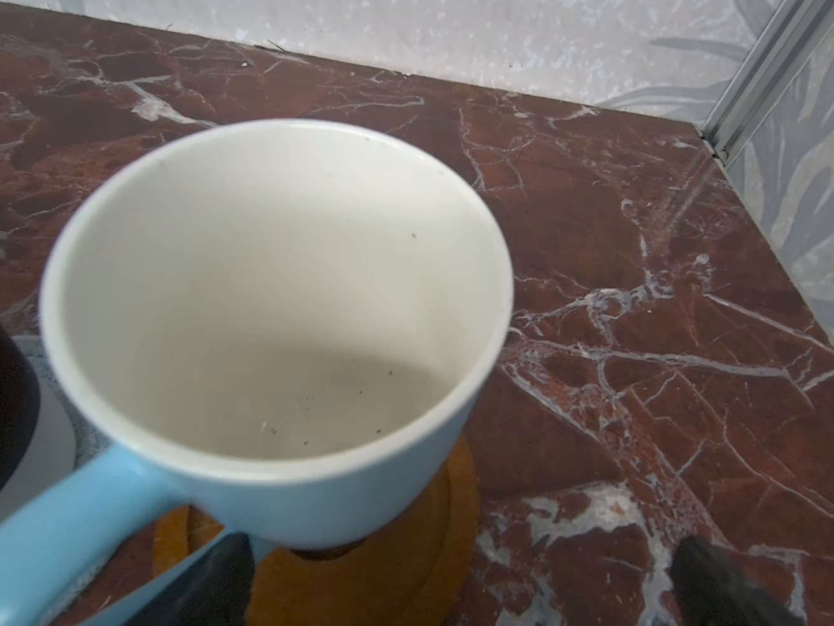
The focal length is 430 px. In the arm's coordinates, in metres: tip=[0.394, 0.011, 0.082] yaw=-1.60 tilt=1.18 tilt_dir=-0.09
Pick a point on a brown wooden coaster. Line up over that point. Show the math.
Brown wooden coaster: pixel (363, 585)
Going straight down, the gripper lands at: (430, 604)
Gap right in the image ~ -0.023 m
Gap up in the image ~ 0.004 m
Image right, in the arm's axes = (cos(yaw), sin(yaw)) = (cos(-1.60), sin(-1.60)) = (-0.029, -1.000)
Image up, in the arm's axes = (-sin(yaw), cos(yaw)) = (1.000, -0.029)
Move = gap right * image right + gap up * image up = -0.023 * (-0.029, -1.000) + 0.004 * (1.000, -0.029) = (0.005, 0.023) m
Target = tip + move = (0.394, 0.011) + (0.005, 0.023) = (0.399, 0.034) m
Distance to move = sqrt(0.005**2 + 0.023**2) = 0.024 m
Already lined up (within 0.02 m)? 0.024 >= 0.02, so no
